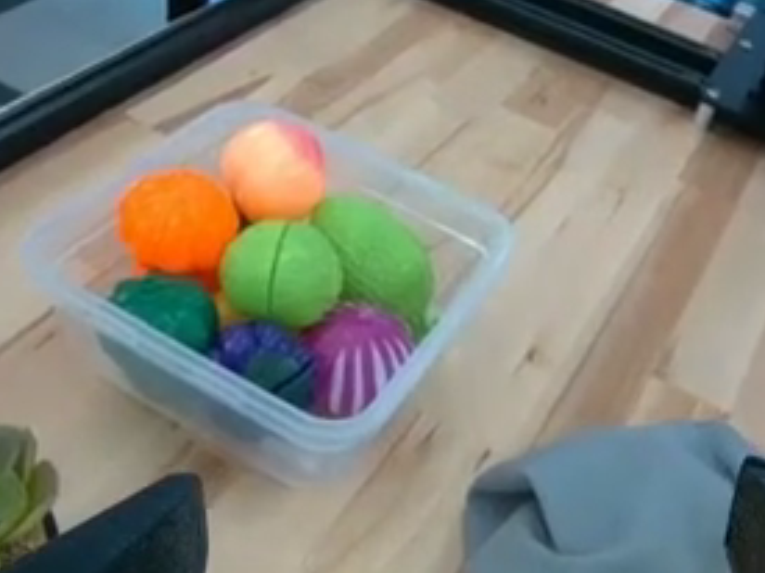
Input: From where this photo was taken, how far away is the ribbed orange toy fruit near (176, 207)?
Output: 38.7 centimetres.
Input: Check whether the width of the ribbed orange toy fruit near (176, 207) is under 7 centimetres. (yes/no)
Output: yes
